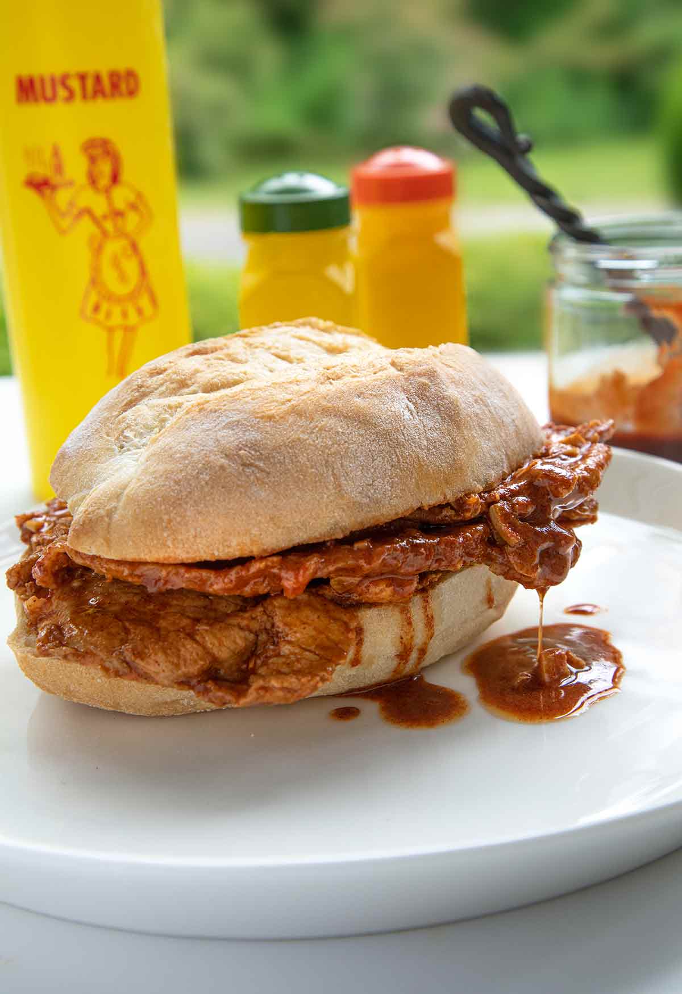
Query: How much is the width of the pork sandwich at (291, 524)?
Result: That'd be about 91 millimeters.
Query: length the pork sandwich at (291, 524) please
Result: It comes to about 150 millimeters.
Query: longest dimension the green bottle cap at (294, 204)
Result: 37 millimeters.
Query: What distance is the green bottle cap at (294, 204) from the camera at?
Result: 579 millimeters or so.
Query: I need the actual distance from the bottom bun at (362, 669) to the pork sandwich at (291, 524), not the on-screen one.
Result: About 45 millimeters apart.
